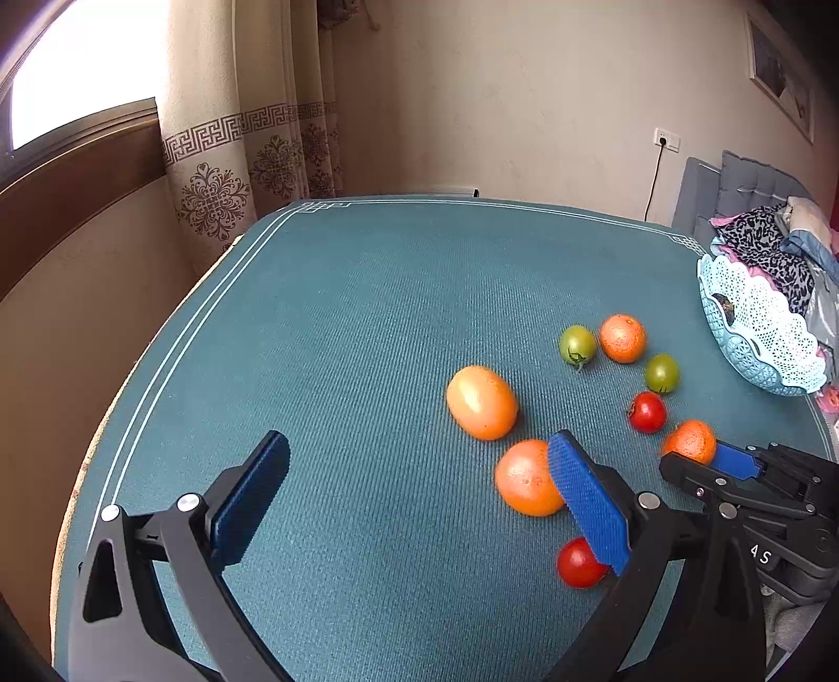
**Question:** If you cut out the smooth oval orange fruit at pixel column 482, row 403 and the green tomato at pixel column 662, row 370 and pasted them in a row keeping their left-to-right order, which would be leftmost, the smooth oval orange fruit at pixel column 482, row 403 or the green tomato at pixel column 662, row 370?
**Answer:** the smooth oval orange fruit

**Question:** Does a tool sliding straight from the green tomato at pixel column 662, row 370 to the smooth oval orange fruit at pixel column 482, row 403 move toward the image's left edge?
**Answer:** yes

